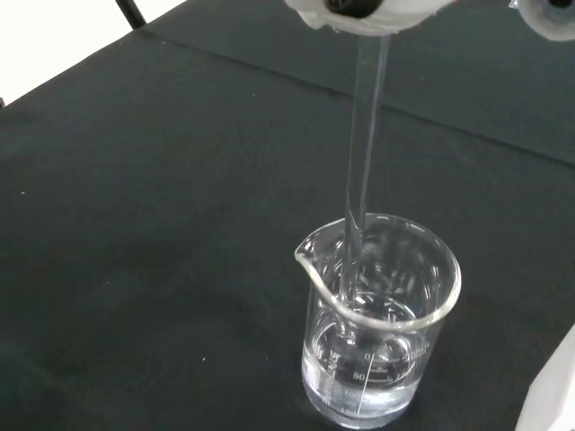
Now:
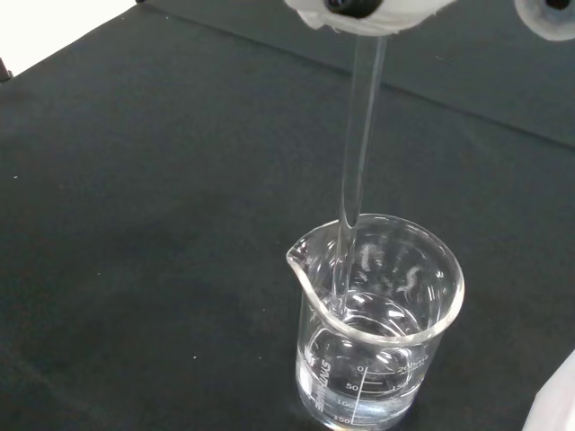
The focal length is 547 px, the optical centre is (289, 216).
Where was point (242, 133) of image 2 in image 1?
[239, 149]
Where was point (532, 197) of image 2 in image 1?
[517, 206]
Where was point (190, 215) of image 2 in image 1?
[193, 226]
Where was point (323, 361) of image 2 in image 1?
[332, 351]
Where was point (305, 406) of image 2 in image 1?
[312, 403]
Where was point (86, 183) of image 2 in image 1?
[91, 198]
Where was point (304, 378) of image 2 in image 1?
[311, 374]
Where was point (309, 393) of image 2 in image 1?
[316, 389]
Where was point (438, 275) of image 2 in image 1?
[434, 271]
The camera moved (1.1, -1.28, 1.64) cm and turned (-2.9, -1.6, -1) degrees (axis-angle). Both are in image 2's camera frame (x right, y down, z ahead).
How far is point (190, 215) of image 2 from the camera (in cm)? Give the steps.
Match in image 1: (193, 226)
Lens distortion: small
Without the rotation = (193, 226) rotated by (2.9, 1.6, 1) degrees = (209, 197)
Parallax in x = 209 - 190 = 19 px
Pixels from centre = 209 - 289 = -80 px
Depth = (focal length * move right - pixels from centre * move ahead) / parallax = (547 * 1.1 - (-80) * 1.64) / 19 = (601.7 - (-131.2)) / 19 = 732.9 / 19 = 38.6 cm
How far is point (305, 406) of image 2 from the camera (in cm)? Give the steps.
Match in image 1: (312, 403)
Lens distortion: small
Without the rotation = (312, 403) rotated by (2.9, 1.6, 1) degrees = (324, 373)
Parallax in y = 373 - 406 = -33 px
Pixels from centre = 373 - 216 = 157 px
Depth = (focal length * move down - pixels from centre * move ahead) / parallax = (547 * (-1.28) - 157 * 1.64) / (-33) = (-700.16 - 257.48) / (-33) = -957.64 / (-33) = 29.0 cm
